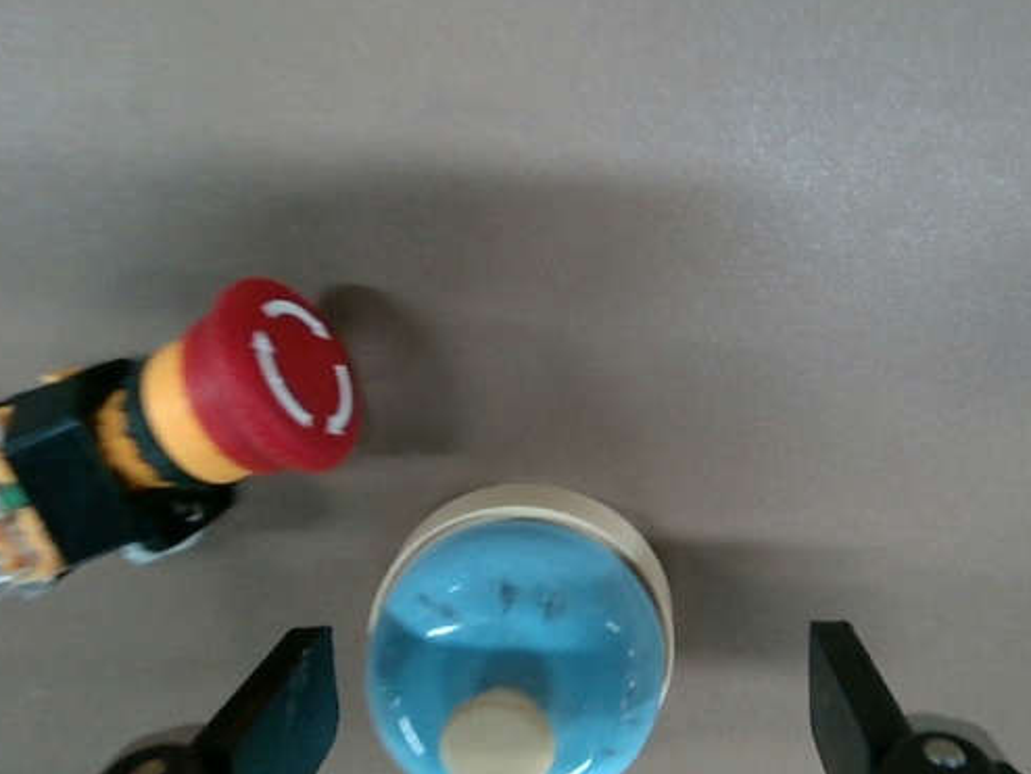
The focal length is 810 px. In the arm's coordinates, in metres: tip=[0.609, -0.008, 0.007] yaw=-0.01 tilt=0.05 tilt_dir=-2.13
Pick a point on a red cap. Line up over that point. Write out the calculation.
Red cap: pixel (270, 382)
Where the gripper would land: (571, 639)
Error right in the picture ≈ -0.052 m
Error up in the picture ≈ 0.056 m
Picture right, in the arm's axes = (cos(yaw), sin(yaw)) = (cos(-0.01), sin(-0.01)) = (1.000, -0.010)
Picture up, in the arm's axes = (-sin(yaw), cos(yaw)) = (0.010, 1.000)
Move = error right * picture right + error up * picture up = -0.052 * (1.000, -0.010) + 0.056 * (0.010, 1.000) = (-0.051, 0.057) m
Goal = tip + move = (0.609, -0.008) + (-0.051, 0.057) = (0.558, 0.049) m
Distance to move = sqrt((-0.051)^2 + 0.057^2) = 0.076 m
Lined up before moving (within 0.02 m)? 0.076 >= 0.02, so no
